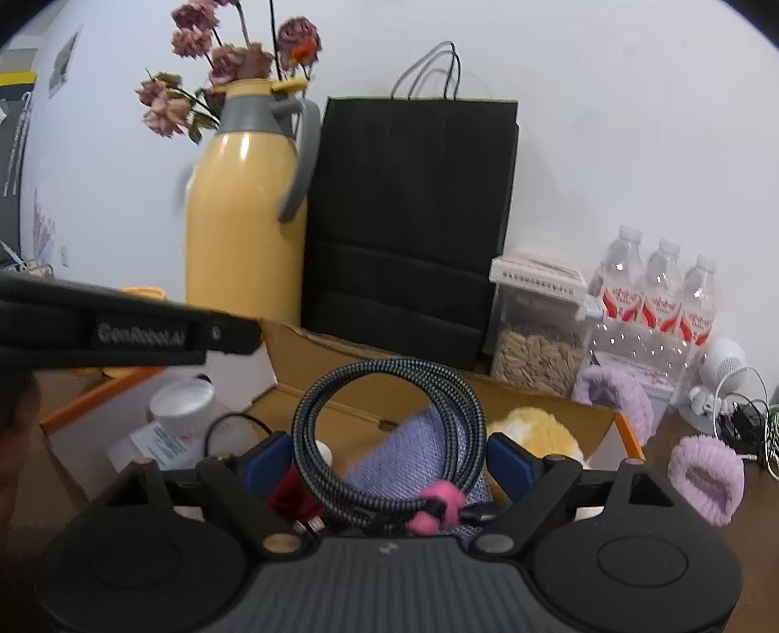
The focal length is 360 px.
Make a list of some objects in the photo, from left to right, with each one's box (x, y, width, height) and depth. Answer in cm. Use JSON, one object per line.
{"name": "cardboard box", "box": [41, 320, 602, 177], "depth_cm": 31.1}
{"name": "dried pink flower", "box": [135, 79, 32, 27], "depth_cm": 37.5}
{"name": "dried pink flower", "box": [143, 92, 48, 45], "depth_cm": 33.5}
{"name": "yellow thermos jug", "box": [186, 79, 134, 246], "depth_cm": 30.2}
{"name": "black paper bag", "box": [302, 98, 216, 271], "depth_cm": 38.9}
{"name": "yellow plush toy", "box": [487, 407, 99, 95], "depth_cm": 17.7}
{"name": "small white box", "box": [489, 252, 98, 53], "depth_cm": 31.0}
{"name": "clear plastic food jar", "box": [491, 285, 112, 111], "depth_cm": 36.3}
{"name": "purple cloth", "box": [572, 365, 84, 82], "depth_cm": 27.9}
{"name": "clear plastic bottle", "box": [590, 225, 54, 97], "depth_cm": 38.2}
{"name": "clear plastic bottle", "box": [639, 239, 43, 94], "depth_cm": 35.9}

